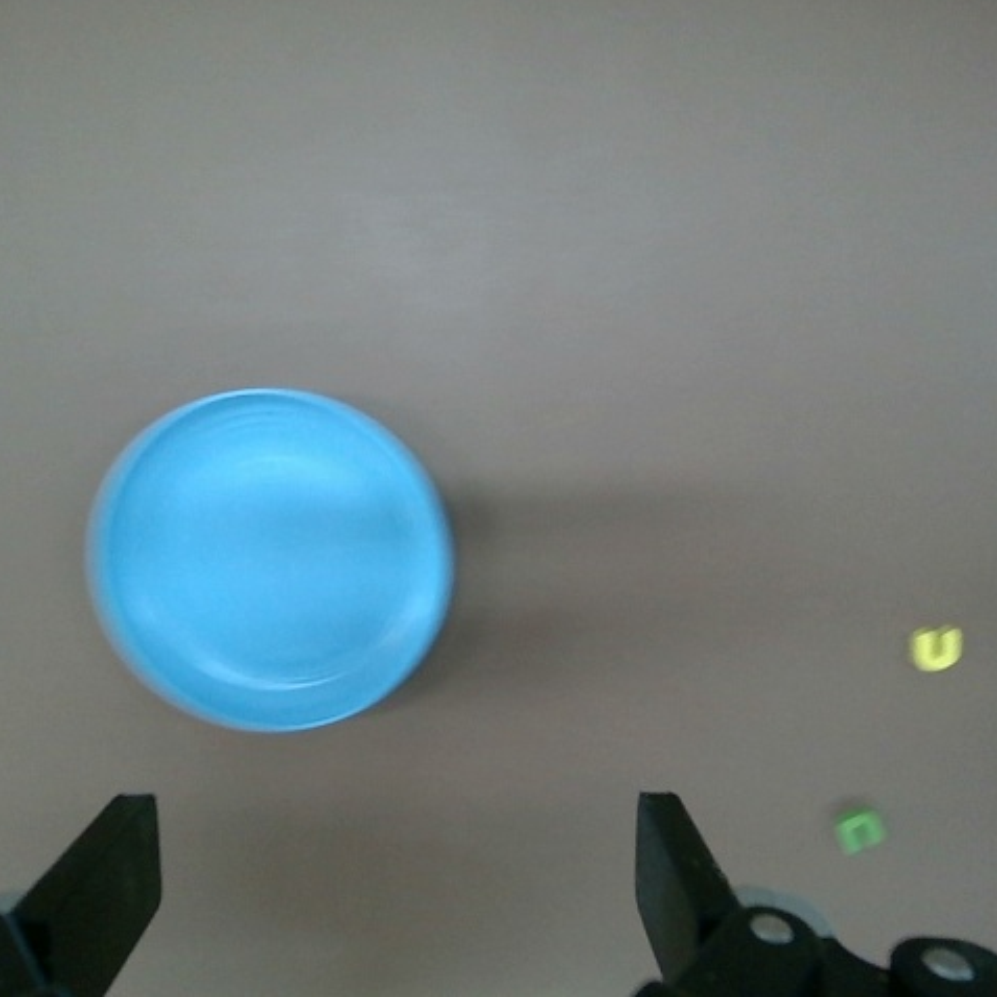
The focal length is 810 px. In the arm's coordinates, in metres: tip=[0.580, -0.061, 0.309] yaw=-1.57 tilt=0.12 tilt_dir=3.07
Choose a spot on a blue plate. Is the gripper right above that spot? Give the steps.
Blue plate: pixel (270, 563)
Spot straight below the gripper: (437, 510)
Gap right in the picture ~ -0.098 m
Gap up in the picture ~ -0.032 m
Picture right, in the arm's axes = (cos(yaw), sin(yaw)) = (cos(-1.57), sin(-1.57)) = (0.001, -1.000)
Picture up, in the arm's axes = (-sin(yaw), cos(yaw)) = (1.000, 0.001)
Move = gap right * picture right + gap up * picture up = -0.098 * (0.001, -1.000) + (-0.032) * (1.000, 0.001) = (-0.032, 0.098) m
Goal = tip + move = (0.580, -0.061) + (-0.032, 0.098) = (0.548, 0.037) m
Length of the move = sqrt((-0.032)**2 + 0.098**2) = 0.103 m
Lined up (within 0.02 m)? 0.103 >= 0.02, so no
